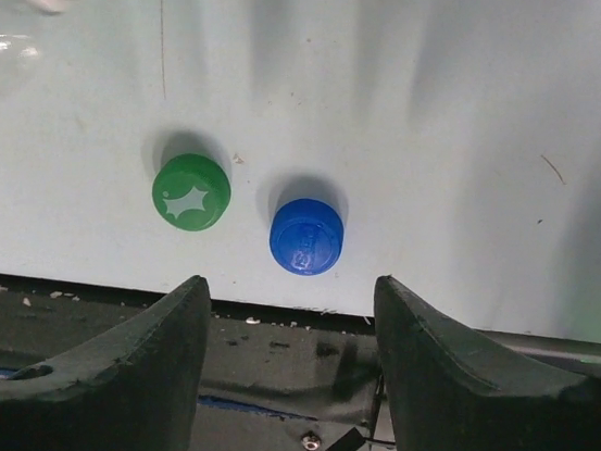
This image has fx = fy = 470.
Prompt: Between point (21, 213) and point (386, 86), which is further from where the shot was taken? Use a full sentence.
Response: Between point (386, 86) and point (21, 213), the more distant from the lens is point (21, 213).

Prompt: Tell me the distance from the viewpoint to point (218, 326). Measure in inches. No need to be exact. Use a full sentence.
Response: Seen from the camera, point (218, 326) lies at a depth of 9 in.

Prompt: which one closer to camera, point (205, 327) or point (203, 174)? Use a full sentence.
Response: Between point (205, 327) and point (203, 174), the one more in the foreground is point (205, 327).

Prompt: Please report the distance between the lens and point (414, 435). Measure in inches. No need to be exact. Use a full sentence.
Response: The estimated depth of point (414, 435) from the camera is 4 in.

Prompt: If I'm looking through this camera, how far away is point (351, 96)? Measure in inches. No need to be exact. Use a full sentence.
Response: From the viewpoint of this photo, point (351, 96) is 7 in away.

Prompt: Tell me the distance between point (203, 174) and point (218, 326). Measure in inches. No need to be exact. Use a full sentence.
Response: The real-world distance between point (203, 174) and point (218, 326) is approximately 3 in.

